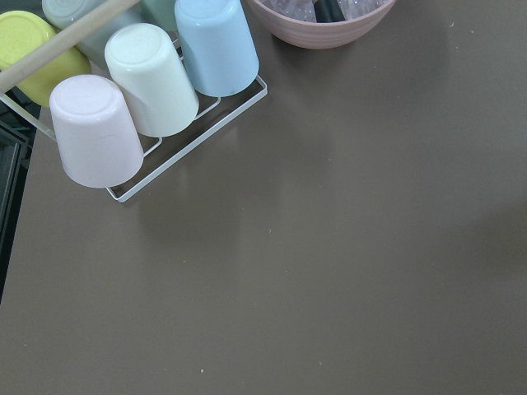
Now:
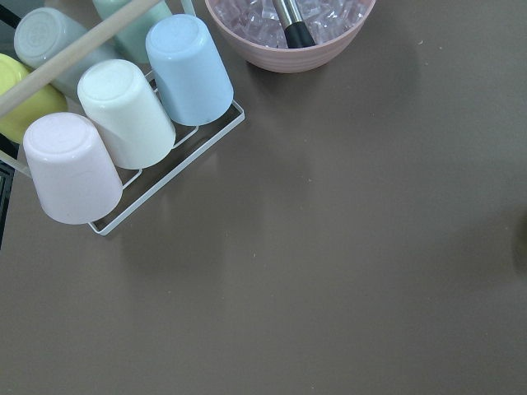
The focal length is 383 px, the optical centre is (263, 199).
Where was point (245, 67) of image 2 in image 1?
[271, 40]
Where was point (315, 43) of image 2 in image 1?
[345, 18]
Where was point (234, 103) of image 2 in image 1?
[257, 77]
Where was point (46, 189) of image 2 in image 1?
[70, 151]
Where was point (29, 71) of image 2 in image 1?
[56, 31]
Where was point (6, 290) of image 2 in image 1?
[25, 249]
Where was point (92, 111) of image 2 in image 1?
[119, 74]
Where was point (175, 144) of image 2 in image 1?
[198, 115]
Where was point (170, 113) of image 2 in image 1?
[194, 83]
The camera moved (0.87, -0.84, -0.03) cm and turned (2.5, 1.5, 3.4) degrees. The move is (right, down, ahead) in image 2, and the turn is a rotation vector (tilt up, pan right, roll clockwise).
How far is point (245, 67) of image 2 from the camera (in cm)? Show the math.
Same point in image 1: (271, 40)
Lens distortion: small
With the camera's turn undone = (271, 40) rotated by (-2.5, -1.5, -3.4) degrees = (252, 59)
Shift in y = 59 − 67 = -8 px, too small to triangulate
Depth by eye ≈ 51.0 cm
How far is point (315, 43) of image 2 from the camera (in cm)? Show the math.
Same point in image 1: (345, 18)
Lens distortion: small
With the camera's turn undone = (345, 18) rotated by (-2.5, -1.5, -3.4) degrees = (323, 35)
Shift in x = 323 − 315 = 8 px, too small to triangulate
Depth by eye ≈ 42.4 cm
